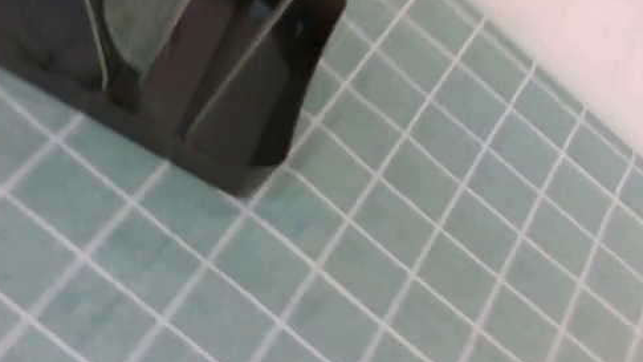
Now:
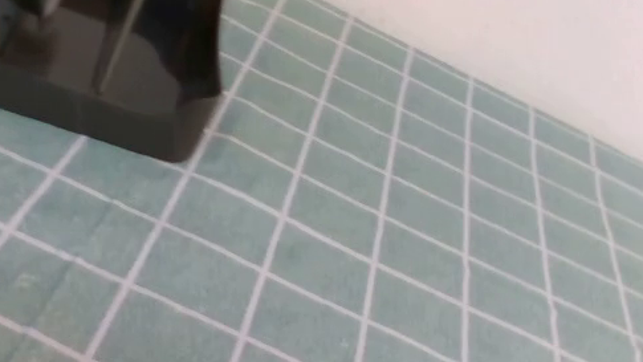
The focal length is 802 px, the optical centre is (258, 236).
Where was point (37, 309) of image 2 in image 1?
[88, 336]
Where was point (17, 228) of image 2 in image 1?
[91, 256]
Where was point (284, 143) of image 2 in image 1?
[348, 184]
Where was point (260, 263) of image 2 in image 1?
[280, 313]
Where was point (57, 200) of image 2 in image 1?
[129, 231]
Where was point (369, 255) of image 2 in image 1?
[382, 316]
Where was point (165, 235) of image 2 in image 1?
[207, 276]
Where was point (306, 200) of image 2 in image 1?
[345, 251]
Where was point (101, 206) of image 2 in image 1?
[162, 240]
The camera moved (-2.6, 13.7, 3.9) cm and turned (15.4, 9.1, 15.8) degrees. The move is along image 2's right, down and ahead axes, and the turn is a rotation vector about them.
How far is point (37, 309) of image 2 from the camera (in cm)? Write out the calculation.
In image 1: (88, 336)
Lens distortion: small
Without the rotation = (88, 336) rotated by (-15.4, -9.1, -15.8) degrees = (0, 646)
Disparity in y = 646 - 309 = 337 px
Pixels from centre = 646 - 236 = 410 px
Depth = (focal length · move down - pixels from centre · move ahead) / disparity = (802 · 13.7 - 410 · 3.9) / 337 = (10987.4 - 1599) / 337 = 9388.4 / 337 = 27.9 cm
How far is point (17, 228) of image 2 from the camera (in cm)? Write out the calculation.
In image 1: (91, 256)
Lens distortion: small
Without the rotation = (91, 256) rotated by (-15.4, -9.1, -15.8) degrees = (-15, 552)
Disparity in y = 552 - 228 = 324 px
Pixels from centre = 552 - 236 = 316 px
Depth = (focal length · move down - pixels from centre · move ahead) / disparity = (802 · 13.7 - 316 · 3.9) / 324 = (10987.4 - 1232.4) / 324 = 9755 / 324 = 30.1 cm
